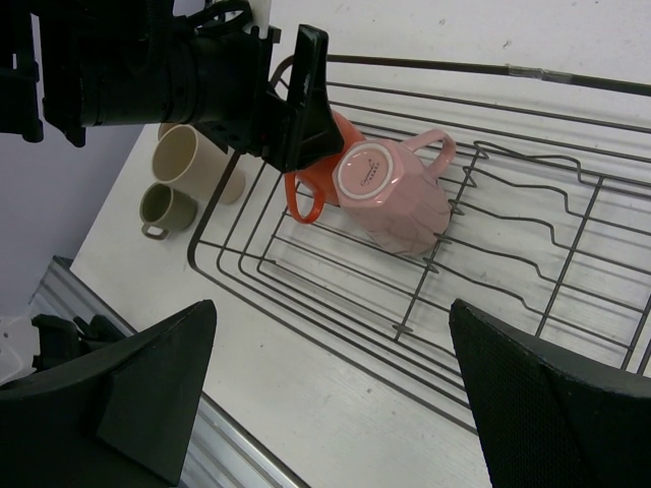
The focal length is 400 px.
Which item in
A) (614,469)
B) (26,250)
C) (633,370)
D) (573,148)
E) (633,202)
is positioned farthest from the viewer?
(26,250)

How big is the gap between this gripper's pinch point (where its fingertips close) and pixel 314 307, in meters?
0.31

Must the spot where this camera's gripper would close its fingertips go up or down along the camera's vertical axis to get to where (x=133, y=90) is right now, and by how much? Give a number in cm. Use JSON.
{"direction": "up", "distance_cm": 10.9}

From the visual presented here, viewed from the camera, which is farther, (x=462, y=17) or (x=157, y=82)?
(x=462, y=17)

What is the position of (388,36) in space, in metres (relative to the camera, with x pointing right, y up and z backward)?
(0.070, 0.274, -0.509)

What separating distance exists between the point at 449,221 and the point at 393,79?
0.21 meters

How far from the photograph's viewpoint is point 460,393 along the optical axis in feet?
1.18

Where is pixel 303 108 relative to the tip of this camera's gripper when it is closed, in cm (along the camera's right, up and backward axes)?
(-1.9, 11.6, -12.8)

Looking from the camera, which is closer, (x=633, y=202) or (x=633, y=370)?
(x=633, y=370)

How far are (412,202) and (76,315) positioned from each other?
607 mm

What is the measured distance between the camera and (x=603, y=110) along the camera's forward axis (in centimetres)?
36.5

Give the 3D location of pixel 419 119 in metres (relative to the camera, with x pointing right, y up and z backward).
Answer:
(0.094, 0.144, -0.439)

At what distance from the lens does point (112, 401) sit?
0.08 metres

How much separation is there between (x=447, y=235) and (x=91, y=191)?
0.65 metres

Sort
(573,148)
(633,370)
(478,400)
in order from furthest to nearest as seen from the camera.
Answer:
(573,148), (633,370), (478,400)

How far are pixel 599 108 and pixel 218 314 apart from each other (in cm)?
47.6

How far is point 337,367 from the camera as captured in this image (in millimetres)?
423

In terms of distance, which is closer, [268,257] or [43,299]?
[268,257]

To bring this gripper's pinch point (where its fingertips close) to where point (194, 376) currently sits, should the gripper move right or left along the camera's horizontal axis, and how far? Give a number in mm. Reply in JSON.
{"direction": "left", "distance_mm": 43}

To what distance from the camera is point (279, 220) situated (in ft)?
1.68

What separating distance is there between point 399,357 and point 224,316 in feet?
0.78

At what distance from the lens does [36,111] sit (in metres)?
0.21

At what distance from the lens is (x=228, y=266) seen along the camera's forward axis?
532 millimetres

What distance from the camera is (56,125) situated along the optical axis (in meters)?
0.23

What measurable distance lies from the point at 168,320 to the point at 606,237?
0.36 meters

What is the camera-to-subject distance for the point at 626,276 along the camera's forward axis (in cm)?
32.4

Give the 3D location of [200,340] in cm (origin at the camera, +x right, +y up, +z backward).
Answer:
(-4.4, -3.0, -13.2)
